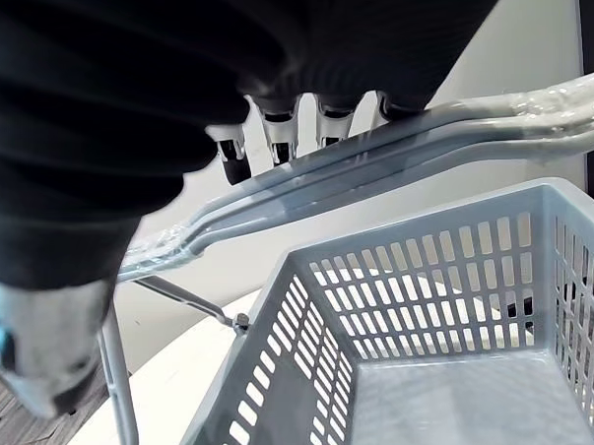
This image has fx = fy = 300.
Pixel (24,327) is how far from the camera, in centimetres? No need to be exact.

It's about 7 cm away.

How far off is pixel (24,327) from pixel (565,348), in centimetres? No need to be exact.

Roughly 34 cm in a straight line.

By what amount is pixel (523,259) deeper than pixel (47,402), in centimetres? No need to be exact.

Roughly 17 cm.

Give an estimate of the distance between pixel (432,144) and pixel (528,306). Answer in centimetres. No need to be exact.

Looks like 29 cm.

